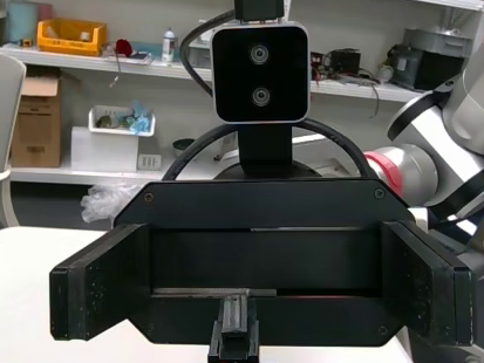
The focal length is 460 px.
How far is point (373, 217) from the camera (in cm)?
17.7
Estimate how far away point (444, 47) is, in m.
2.649
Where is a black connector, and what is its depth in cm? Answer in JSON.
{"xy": [267, 2], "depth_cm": 20.1}
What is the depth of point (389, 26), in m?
2.970
